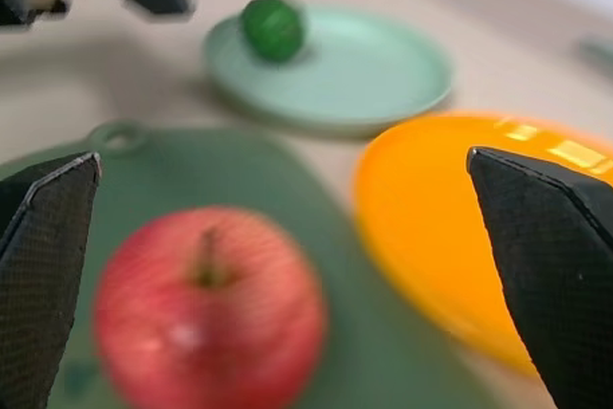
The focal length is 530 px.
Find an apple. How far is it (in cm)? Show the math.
Position in the image: (211, 311)
Edges: (114, 385), (306, 261)
Span in the image = √((306 - 114)² + (385 - 261)²) = 229 px
Real span ≈ 7.6 cm
Distance from the camera = focal length · real span / span in the image = 530 · 7.6 / 229 = 17.6 cm
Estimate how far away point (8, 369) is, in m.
0.06
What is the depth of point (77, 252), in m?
0.09
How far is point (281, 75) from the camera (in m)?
0.43
